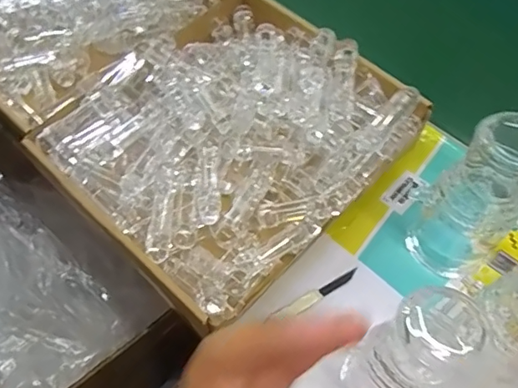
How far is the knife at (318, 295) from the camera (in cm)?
49.1
